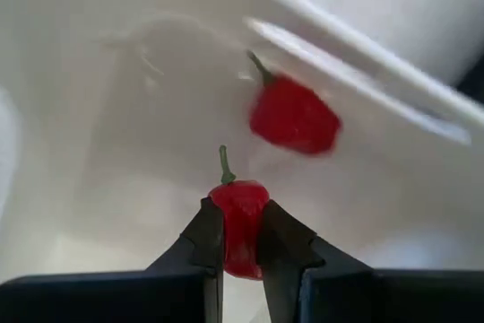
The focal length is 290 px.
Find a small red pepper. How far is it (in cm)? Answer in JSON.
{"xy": [294, 120], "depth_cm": 12.3}
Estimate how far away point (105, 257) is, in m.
0.158
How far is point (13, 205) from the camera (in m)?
0.143
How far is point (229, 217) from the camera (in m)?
0.093
